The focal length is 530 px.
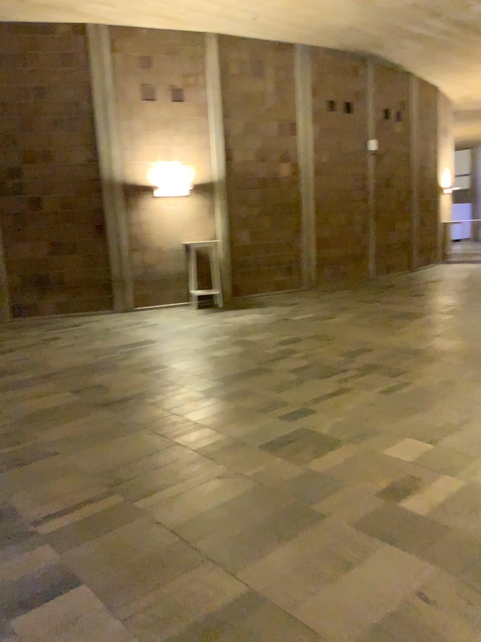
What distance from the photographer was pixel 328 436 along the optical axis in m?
3.42

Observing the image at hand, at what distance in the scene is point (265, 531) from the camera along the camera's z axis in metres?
2.40

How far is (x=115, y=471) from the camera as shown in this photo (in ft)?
10.1

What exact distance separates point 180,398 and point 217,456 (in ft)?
3.86

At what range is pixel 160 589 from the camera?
2.06 m

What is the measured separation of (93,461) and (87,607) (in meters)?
1.30

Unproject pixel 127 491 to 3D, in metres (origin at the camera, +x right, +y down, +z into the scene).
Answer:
(-0.59, 0.94, 2.84)

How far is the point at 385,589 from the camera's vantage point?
6.49ft

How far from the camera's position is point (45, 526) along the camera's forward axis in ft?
8.32

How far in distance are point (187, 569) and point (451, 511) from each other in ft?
4.06

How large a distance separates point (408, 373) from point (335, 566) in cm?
280

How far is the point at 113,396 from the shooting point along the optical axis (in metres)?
4.49

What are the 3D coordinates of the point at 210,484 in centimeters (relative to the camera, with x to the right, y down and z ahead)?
(-16, 92, 288)

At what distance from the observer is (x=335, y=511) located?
2535 millimetres

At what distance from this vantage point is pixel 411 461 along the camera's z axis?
301 centimetres

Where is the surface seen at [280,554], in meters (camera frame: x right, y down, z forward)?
(0.17, 1.00, 2.23)
